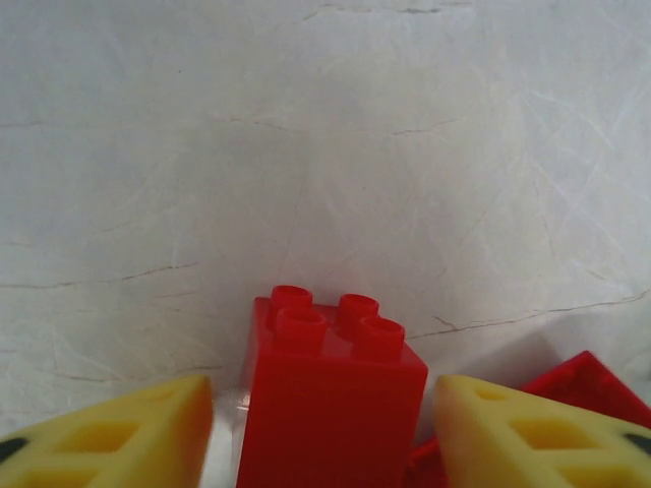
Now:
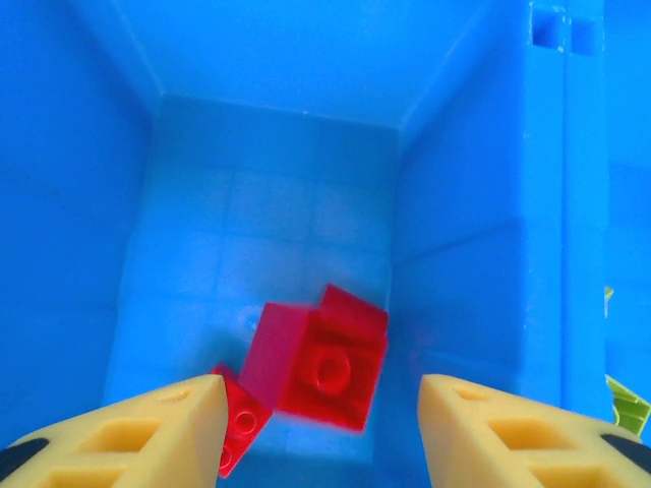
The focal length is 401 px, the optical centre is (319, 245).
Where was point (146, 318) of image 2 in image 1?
out of view
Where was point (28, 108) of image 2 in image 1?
out of view
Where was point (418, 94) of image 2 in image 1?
out of view
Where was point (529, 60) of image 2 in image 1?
out of view
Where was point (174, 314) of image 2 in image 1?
out of view
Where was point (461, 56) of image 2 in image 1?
out of view
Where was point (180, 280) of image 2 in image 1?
out of view
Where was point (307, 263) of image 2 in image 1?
out of view
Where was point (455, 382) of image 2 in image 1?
on the gripper
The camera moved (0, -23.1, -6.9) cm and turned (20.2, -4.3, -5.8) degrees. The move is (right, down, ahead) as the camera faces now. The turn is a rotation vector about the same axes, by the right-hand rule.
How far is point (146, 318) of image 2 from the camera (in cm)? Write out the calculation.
Match in image 1: out of view, so can't triangulate
Depth ~ 18.6 cm
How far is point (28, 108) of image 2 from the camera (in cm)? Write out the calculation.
Match in image 1: out of view, so can't triangulate
Depth ~ 11.1 cm
